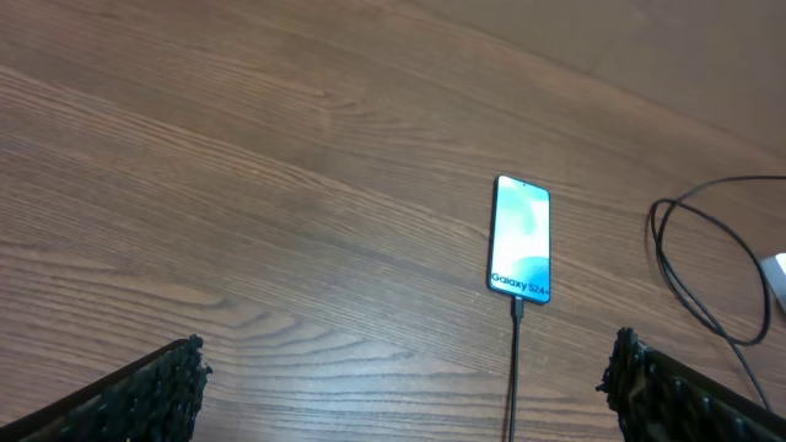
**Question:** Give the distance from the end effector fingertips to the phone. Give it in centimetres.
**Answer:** Approximately 39.9 cm

